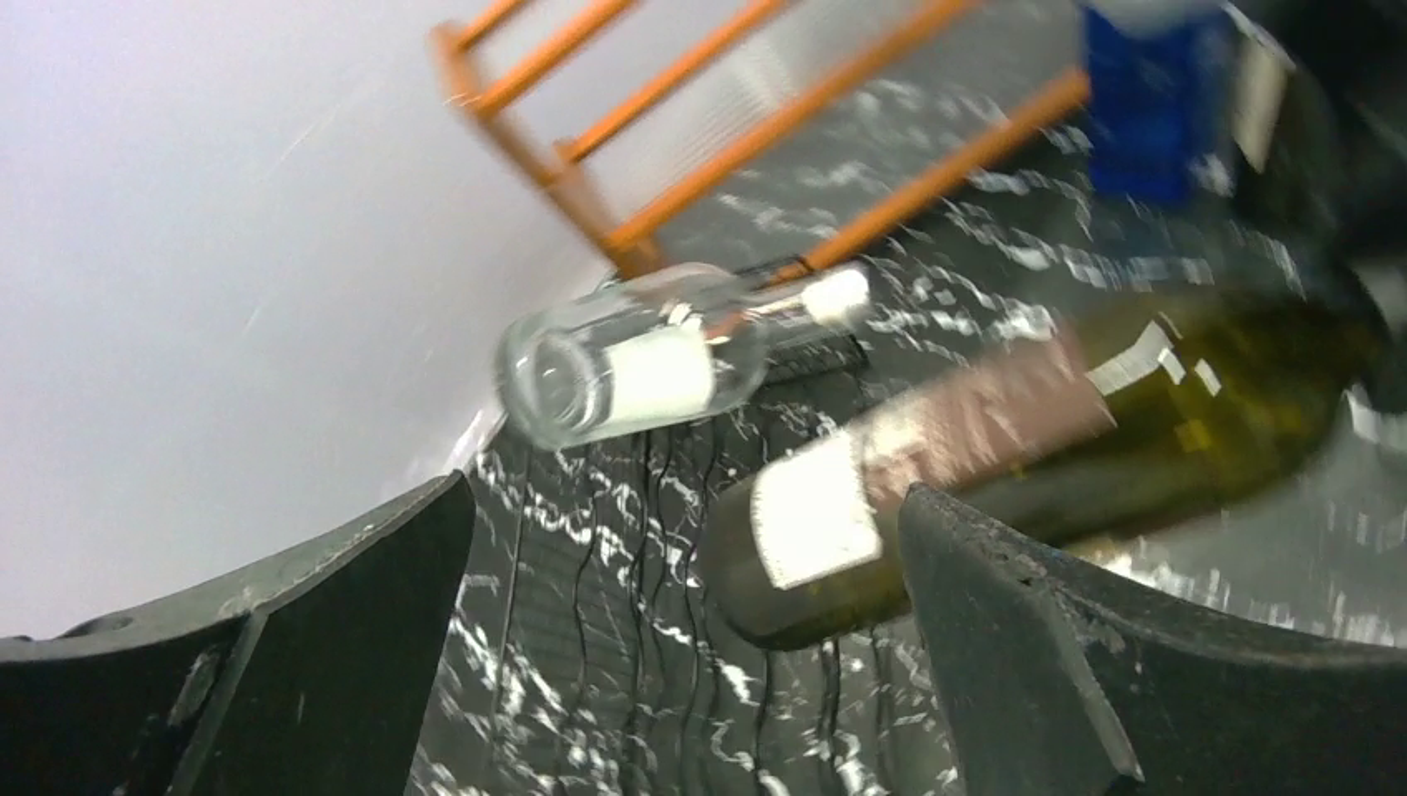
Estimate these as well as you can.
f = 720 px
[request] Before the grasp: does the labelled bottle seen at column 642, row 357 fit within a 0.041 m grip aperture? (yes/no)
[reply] No
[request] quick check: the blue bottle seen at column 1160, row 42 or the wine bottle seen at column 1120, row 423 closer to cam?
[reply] The wine bottle
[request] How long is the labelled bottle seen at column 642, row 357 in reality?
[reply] 0.227 m
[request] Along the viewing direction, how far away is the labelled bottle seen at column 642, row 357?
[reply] 0.435 m
